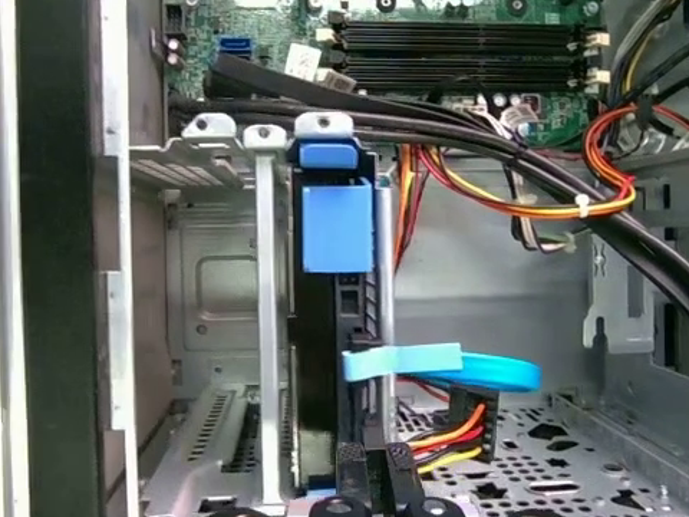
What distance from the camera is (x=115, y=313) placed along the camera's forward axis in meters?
0.159

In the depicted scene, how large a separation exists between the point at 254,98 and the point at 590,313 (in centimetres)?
19.3

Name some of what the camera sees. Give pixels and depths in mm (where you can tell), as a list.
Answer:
- disk [340, 236]: 172 mm
- light-blue flat cable [444, 365]

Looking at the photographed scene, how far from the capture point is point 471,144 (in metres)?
0.257

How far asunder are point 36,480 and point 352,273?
0.104 meters

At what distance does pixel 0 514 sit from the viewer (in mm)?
322

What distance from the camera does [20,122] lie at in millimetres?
147

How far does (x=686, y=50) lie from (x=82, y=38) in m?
0.307

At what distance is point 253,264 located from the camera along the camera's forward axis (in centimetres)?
32.4

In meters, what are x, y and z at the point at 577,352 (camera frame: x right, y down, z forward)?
(0.142, 0.057, 0.347)

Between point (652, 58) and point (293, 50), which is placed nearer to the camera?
point (293, 50)

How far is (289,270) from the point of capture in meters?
0.180

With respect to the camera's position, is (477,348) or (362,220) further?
(477,348)

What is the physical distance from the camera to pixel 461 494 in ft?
0.729

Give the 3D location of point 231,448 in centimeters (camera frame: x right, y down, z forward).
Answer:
(-4.5, 7.5, 22.7)

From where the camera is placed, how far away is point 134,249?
0.254m

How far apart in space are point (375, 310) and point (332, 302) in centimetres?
1.6

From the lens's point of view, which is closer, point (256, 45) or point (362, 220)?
point (362, 220)
